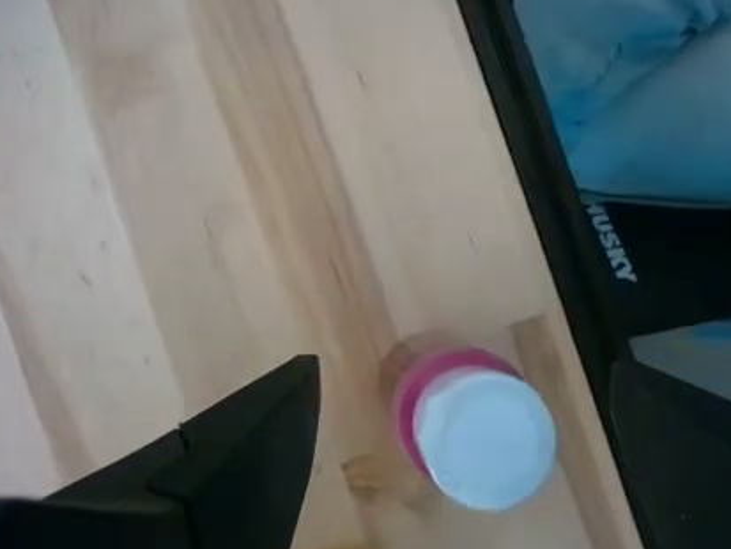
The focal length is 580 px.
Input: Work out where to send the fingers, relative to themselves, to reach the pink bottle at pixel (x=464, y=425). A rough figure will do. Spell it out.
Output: one millimetre left / ten millimetres down / one millimetre back
